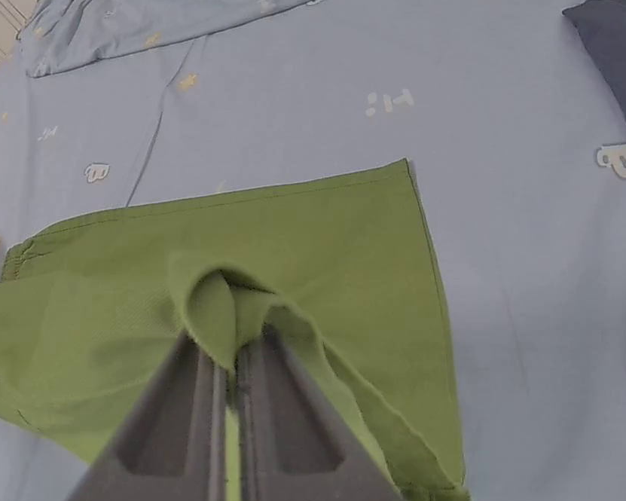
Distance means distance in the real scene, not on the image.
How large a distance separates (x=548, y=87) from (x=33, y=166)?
75.4 centimetres

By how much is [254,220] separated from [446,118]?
8.22 inches

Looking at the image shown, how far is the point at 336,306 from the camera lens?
1.053ft

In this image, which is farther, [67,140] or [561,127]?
[67,140]

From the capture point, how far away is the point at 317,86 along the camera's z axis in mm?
426

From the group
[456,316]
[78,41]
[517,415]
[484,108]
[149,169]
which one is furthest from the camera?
[78,41]

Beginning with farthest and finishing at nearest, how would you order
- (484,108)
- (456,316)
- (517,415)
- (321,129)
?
1. (321,129)
2. (484,108)
3. (456,316)
4. (517,415)

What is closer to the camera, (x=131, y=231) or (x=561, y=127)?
(x=561, y=127)

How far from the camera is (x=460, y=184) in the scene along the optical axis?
1.090 ft

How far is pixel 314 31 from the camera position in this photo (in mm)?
469

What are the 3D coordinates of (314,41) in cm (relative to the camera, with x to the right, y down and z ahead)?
(1.1, -26.7, 46.0)

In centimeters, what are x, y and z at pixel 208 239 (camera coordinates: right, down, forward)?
(-10.3, -0.8, 38.6)

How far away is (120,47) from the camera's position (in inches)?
24.30

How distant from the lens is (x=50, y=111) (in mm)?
631

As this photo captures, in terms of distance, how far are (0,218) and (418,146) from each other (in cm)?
64.8

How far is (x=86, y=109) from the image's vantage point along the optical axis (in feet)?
1.91

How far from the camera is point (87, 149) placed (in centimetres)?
52.5

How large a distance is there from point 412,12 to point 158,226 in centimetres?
40.1

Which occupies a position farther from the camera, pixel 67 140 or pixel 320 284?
pixel 67 140

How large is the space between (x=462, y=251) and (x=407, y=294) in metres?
0.06

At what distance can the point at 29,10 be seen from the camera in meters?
1.13

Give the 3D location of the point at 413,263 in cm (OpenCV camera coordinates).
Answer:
(7.9, 1.2, 31.8)

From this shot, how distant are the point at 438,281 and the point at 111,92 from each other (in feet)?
1.95
